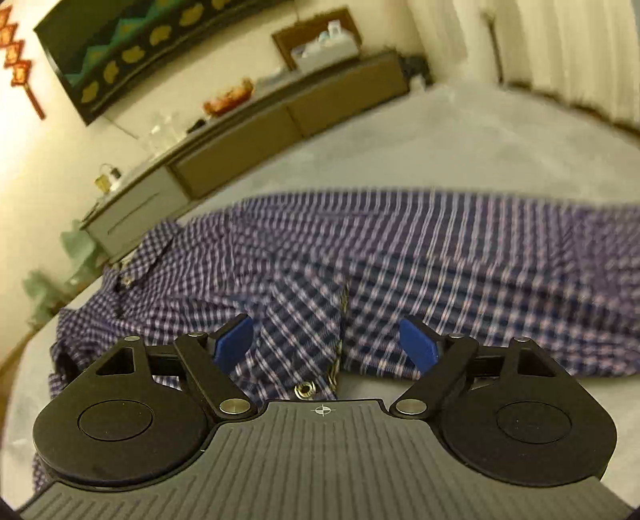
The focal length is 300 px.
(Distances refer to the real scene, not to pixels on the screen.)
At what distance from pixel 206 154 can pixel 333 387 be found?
1.171 meters

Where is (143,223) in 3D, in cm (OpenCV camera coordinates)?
(-87.4, -17.9, 123.3)

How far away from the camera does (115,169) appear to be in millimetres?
1211

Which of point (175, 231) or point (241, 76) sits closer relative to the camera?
point (175, 231)

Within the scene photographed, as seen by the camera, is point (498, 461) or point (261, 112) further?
point (261, 112)

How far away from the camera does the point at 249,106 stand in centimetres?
103.9

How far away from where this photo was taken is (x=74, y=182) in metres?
1.231

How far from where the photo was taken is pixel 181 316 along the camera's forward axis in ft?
0.848

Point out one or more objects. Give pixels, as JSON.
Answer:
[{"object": "sleeve cuff", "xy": [300, 343]}, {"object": "shirt", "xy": [459, 272]}]

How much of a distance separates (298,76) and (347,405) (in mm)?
1265

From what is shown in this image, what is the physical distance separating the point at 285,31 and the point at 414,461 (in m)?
1.527

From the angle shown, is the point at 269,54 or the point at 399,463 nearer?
the point at 399,463

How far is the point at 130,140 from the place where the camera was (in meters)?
1.227

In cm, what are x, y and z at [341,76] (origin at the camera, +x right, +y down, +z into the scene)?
(5.9, -72.3, 101.6)

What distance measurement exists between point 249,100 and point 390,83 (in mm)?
582

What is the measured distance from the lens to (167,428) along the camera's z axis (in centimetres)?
4.7

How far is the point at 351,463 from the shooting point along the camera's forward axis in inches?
1.80

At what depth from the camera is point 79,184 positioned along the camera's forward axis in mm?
1252
